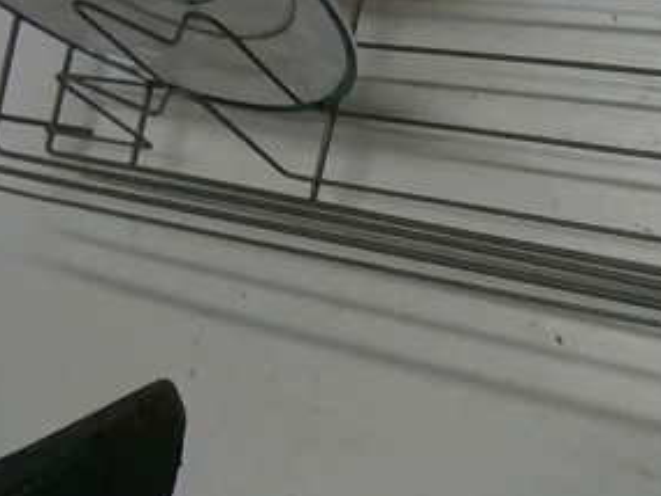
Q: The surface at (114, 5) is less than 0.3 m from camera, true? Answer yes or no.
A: no
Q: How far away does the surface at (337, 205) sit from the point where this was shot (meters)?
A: 0.421
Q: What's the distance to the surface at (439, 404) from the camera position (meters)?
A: 0.380
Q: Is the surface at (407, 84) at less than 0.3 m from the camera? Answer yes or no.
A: no
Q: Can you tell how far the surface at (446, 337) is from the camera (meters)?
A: 0.382
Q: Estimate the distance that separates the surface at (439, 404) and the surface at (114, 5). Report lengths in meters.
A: 0.215
